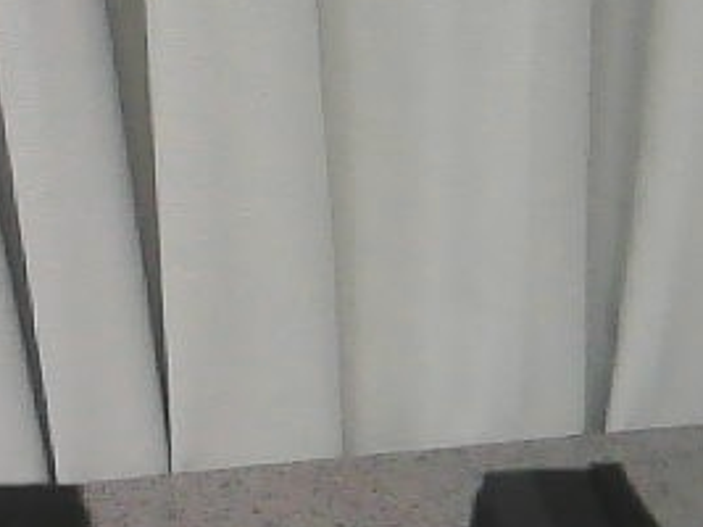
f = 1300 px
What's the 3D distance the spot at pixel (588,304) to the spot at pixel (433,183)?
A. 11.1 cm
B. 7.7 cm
A

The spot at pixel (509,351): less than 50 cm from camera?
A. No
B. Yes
A

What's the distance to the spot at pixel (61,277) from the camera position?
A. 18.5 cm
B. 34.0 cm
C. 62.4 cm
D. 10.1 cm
C

